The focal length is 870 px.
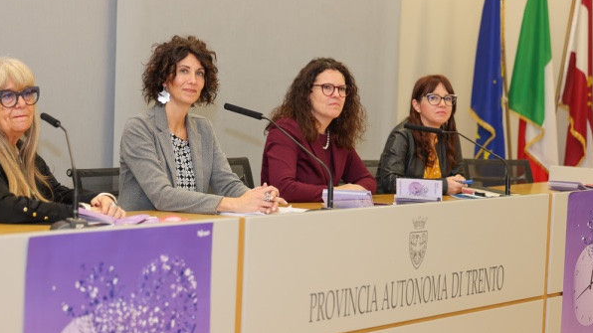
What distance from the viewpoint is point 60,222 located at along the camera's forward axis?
2272mm

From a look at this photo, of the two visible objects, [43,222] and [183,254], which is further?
[43,222]

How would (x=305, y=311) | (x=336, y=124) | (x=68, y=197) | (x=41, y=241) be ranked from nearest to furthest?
(x=41, y=241)
(x=305, y=311)
(x=68, y=197)
(x=336, y=124)

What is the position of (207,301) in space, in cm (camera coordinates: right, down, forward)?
(-24, 37, 236)

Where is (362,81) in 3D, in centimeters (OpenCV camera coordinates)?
(42, -55, 558)

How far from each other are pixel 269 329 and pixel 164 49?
1.39 meters

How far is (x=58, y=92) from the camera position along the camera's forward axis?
435 centimetres

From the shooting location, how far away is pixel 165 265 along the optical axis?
89.1 inches

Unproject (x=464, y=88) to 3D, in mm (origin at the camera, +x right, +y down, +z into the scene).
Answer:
(1273, -589, 6638)

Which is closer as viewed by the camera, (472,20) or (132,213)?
(132,213)

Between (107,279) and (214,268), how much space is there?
33 centimetres

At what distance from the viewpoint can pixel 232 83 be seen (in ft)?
16.2

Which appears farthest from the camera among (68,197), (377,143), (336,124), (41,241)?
(377,143)

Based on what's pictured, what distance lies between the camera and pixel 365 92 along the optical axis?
18.4 ft

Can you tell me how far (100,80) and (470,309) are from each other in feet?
7.77

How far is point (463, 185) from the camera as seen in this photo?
3856mm

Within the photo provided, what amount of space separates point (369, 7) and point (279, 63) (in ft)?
2.73

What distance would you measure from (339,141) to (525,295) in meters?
1.12

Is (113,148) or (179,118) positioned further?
(113,148)

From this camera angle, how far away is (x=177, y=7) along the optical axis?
15.4 feet

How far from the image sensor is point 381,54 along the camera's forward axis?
5.68 meters

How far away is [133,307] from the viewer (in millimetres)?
2210

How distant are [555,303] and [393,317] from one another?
931mm
